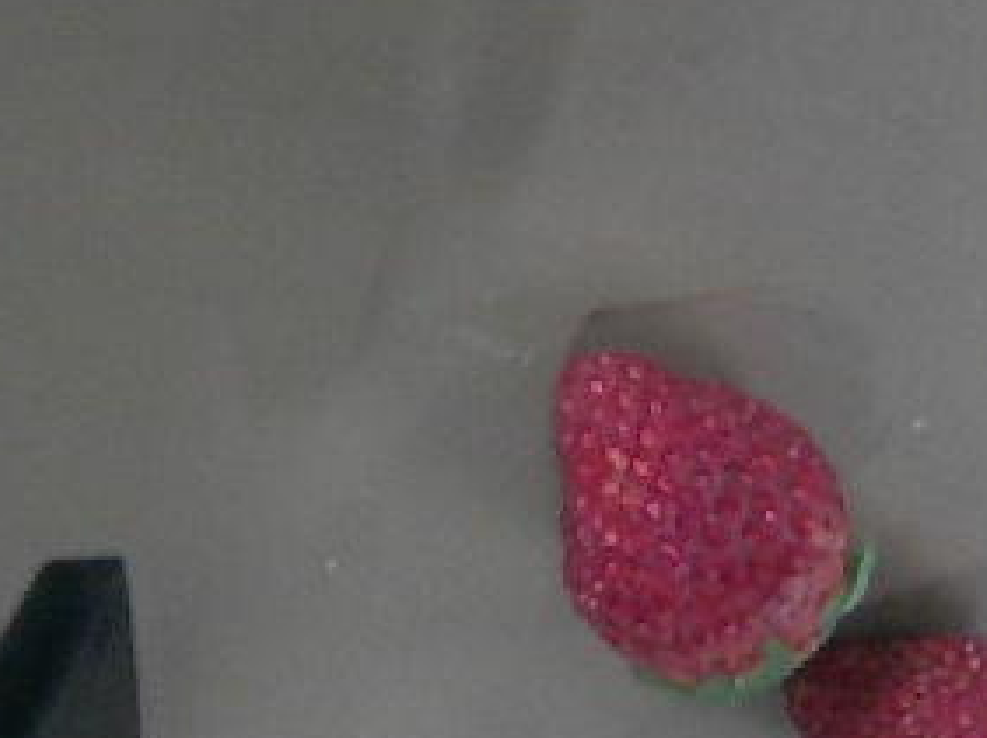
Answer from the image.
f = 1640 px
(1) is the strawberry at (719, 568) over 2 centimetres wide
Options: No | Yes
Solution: Yes
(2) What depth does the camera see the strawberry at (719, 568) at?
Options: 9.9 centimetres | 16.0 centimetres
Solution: 16.0 centimetres
